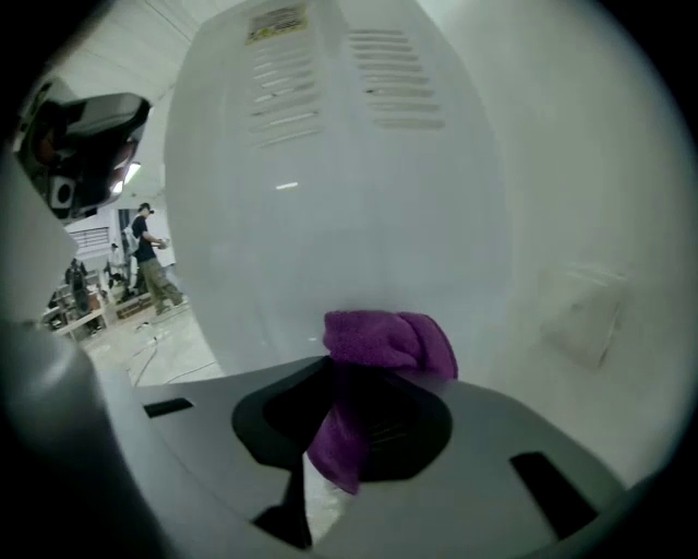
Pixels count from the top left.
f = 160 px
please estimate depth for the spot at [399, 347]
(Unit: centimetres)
9.5 centimetres

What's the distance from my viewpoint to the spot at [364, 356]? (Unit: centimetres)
9.1 centimetres

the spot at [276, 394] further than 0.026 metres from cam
yes

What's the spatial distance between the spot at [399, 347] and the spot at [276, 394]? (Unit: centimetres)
7.3 centimetres

